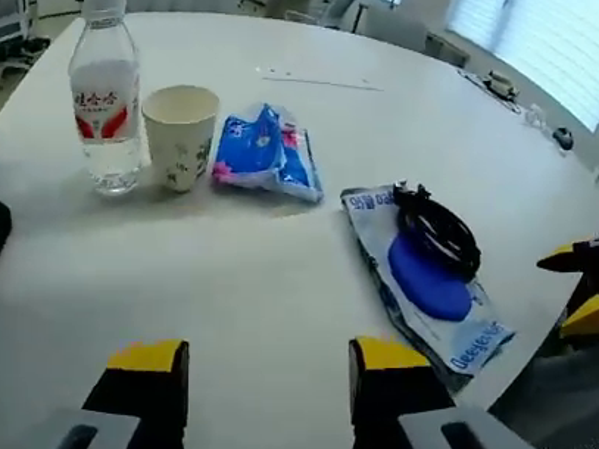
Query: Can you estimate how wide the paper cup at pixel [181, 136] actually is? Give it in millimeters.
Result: 52 mm.
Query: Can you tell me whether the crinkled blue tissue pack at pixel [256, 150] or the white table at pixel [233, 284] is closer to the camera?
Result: The white table.
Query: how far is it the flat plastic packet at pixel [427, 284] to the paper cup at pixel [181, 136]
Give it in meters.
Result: 0.242 m.
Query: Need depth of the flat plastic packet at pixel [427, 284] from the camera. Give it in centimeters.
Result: 24.5 cm.
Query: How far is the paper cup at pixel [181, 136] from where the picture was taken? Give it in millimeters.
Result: 228 mm.
